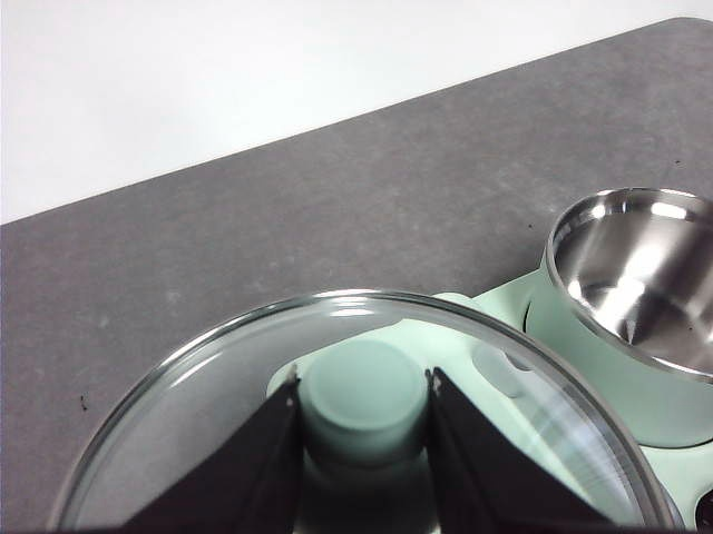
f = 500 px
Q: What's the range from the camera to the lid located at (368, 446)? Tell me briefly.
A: 102 mm from the camera.
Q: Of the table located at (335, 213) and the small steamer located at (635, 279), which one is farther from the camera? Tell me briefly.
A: The more distant is the table.
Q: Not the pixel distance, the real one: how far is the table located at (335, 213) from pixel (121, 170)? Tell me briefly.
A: ~265 mm
